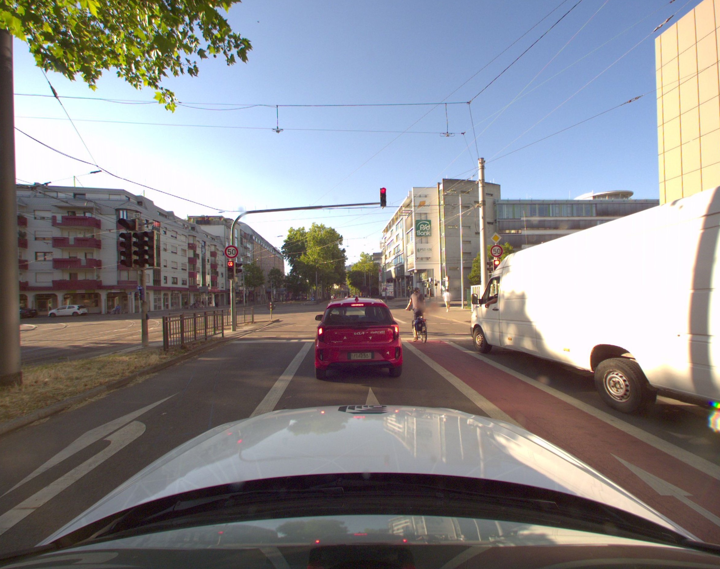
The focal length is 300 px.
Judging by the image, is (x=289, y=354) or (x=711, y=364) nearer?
(x=711, y=364)

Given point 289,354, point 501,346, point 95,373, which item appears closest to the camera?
point 95,373

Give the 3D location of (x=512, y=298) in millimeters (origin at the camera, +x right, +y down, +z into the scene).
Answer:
(3259, 309, 6315)

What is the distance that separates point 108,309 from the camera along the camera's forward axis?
156ft

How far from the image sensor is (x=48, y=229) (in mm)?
39689

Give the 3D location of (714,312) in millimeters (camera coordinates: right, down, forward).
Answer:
(3410, 270, 2853)

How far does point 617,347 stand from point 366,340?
3.56m

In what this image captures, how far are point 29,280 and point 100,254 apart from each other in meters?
8.88

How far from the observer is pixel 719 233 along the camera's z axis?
2900mm

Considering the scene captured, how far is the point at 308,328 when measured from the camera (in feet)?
44.7

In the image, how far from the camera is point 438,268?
220ft

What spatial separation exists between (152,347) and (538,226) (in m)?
73.7

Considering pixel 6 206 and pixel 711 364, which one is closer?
pixel 711 364

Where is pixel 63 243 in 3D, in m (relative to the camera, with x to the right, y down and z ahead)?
(-38.53, -5.18, 38.52)

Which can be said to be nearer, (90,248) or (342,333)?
(342,333)

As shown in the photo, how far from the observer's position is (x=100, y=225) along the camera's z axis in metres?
41.0

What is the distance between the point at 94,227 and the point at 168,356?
46.1 m

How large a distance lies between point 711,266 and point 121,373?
851 cm

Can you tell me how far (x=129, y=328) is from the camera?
58.8 ft

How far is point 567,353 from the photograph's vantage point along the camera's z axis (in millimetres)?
4724

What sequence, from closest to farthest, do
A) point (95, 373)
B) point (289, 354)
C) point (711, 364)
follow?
1. point (711, 364)
2. point (95, 373)
3. point (289, 354)

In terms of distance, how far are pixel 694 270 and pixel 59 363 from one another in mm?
11490

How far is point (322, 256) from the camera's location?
63639mm
